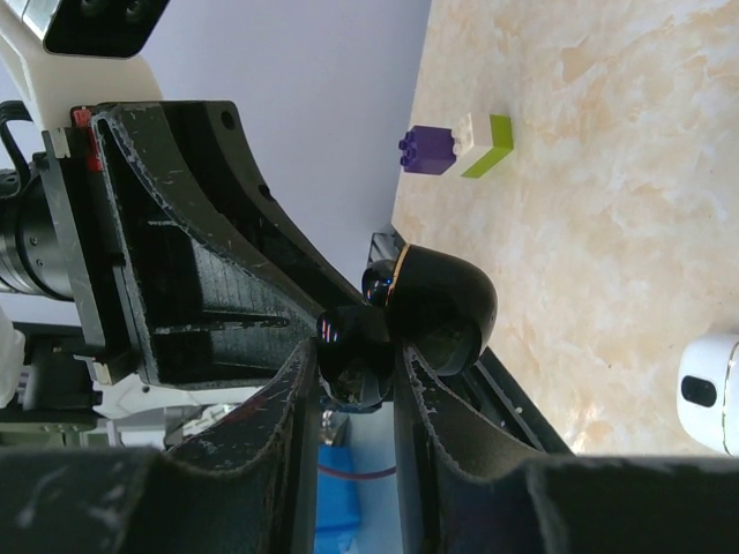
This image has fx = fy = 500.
| measured depth of the surface at <634, 379> | 29.3 cm. |
| camera depth of the surface at <380, 58> | 68.9 cm. |
| closer to camera (the surface at <598, 192> vs the surface at <154, 84>) | The surface at <154, 84>. |
| camera depth of the surface at <329, 222> | 78.2 cm. |
| camera range to the surface at <569, 124> | 35.8 cm. |
| the surface at <559, 251> distance from lens | 36.5 cm. |
| est. distance the surface at <598, 192> to the surface at <329, 222> | 50.3 cm. |
